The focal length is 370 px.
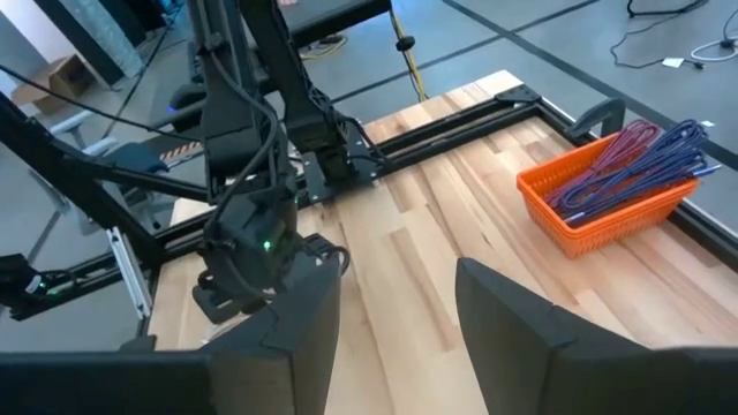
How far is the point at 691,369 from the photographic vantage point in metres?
0.039

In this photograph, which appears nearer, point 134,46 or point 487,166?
point 487,166

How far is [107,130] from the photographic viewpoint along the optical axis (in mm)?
3355

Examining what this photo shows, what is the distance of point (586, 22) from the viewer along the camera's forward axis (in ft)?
8.251

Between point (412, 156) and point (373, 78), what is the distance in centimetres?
235.6

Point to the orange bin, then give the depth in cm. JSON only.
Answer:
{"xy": [605, 189], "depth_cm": 43.9}

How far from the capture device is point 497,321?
0.080 meters

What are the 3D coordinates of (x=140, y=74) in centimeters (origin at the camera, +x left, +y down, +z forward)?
(263.3, -158.4, 433.0)

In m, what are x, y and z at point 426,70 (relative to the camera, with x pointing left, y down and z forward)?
(-0.433, -1.001, 2.687)

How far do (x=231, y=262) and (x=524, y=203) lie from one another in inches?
15.98

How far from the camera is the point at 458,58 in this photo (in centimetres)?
268.7

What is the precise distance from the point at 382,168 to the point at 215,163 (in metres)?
0.348

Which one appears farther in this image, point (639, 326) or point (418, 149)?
point (418, 149)

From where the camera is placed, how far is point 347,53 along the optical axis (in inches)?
130.94

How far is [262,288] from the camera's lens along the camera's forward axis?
34.3 cm

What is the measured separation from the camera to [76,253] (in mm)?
2279

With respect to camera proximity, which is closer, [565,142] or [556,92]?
[565,142]

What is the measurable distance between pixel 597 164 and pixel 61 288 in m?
0.900
